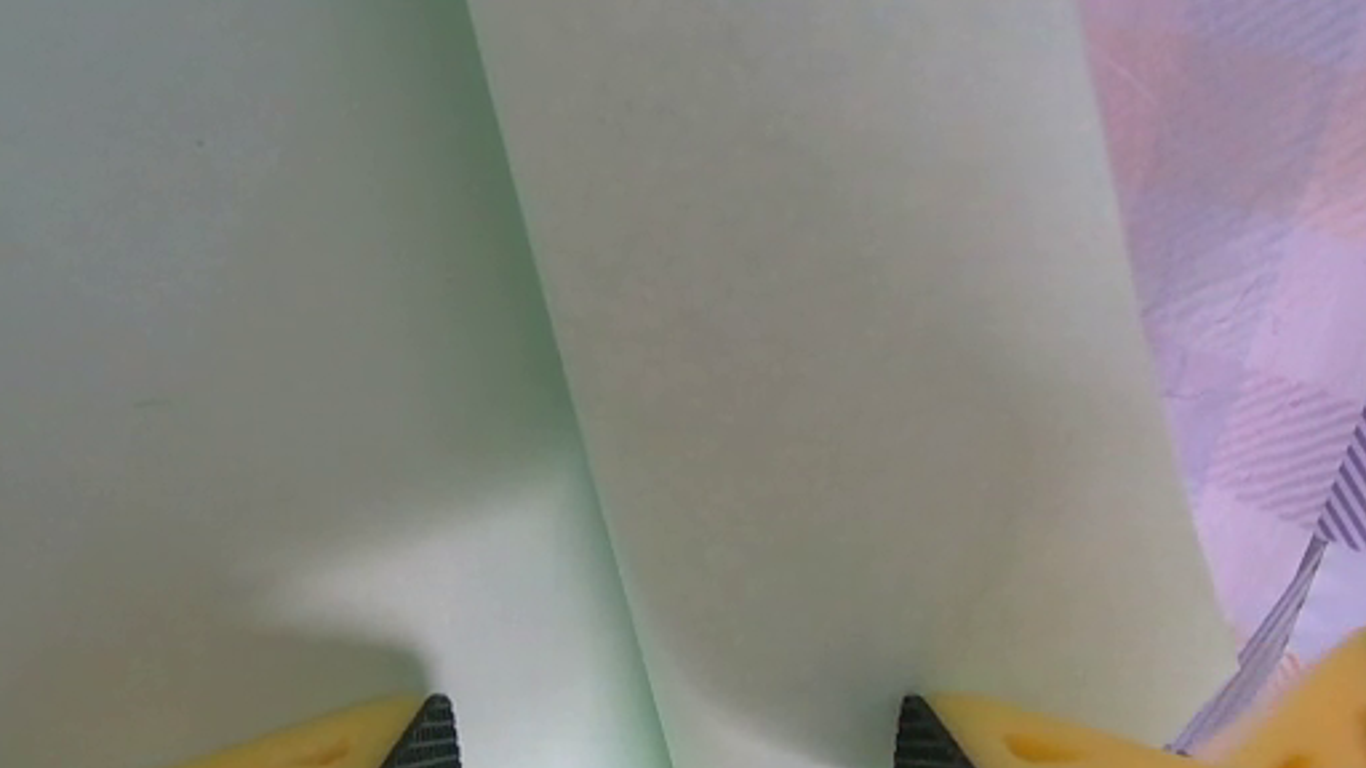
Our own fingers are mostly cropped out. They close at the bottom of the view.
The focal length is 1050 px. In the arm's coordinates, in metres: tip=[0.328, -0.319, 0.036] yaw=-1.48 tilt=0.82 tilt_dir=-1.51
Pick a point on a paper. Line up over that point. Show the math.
Paper: at (761, 241)
Where the gripper would land: (548, 658)
Error right in the image ≈ 0.015 m
Error up in the image ≈ 0.043 m
Image right, in the arm's axes = (cos(yaw), sin(yaw)) = (cos(-1.48), sin(-1.48)) = (0.091, -0.996)
Image up, in the arm's axes = (-sin(yaw), cos(yaw)) = (0.996, 0.091)
Move = error right · image right + error up · image up = 0.015 · (0.091, -0.996) + 0.043 · (0.996, 0.091) = (0.044, -0.011) m
Goal = tip + move = (0.328, -0.319) + (0.044, -0.011) = (0.372, -0.330) m
Length of the move = √(0.044² + (-0.011)²) = 0.045 m
Lined up before moving (within 0.02 m)? 0.045 ≥ 0.02, so no
